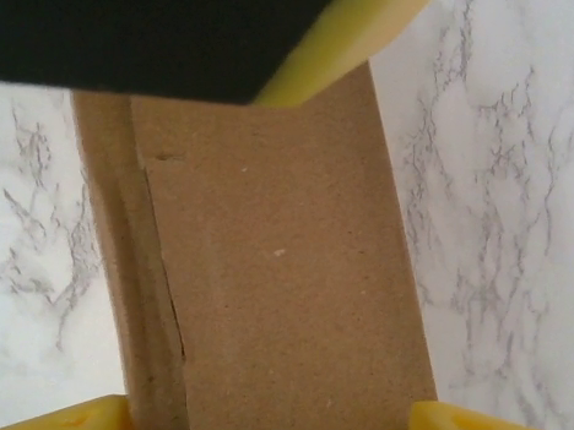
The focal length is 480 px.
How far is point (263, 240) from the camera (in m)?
0.095
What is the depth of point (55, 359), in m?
0.226
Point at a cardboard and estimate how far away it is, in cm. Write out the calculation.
Pixel: (252, 233)
Edges: (119, 331), (412, 280)
Size in the image = sqrt((412 - 119)^2 + (331 - 280)^2) = 297 px
Physical size ≈ 6.0 cm
Distance = focal length * physical size / size in the image = 480 * 6.0 / 297 = 9.7 cm
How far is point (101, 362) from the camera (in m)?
0.231
